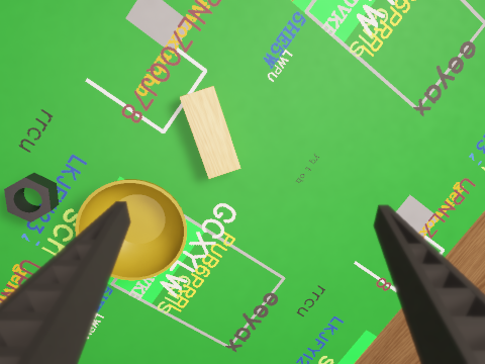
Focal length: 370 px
Prompt: Identify the one nearer the gripper fingertips: the block located at [210, 131] or the nut located at [26, 207].
(A) the nut
(B) the block
Response: (B) the block

Prompt: Identify the one nearer the gripper fingertips: the spot at [9, 22] or the spot at [475, 173].
(A) the spot at [475, 173]
(B) the spot at [9, 22]
Response: (B) the spot at [9, 22]

Prompt: What distance is the bowl located at [147, 230] from the robot's fingertips?
(A) 21cm
(B) 14cm
(C) 31cm
Response: (C) 31cm

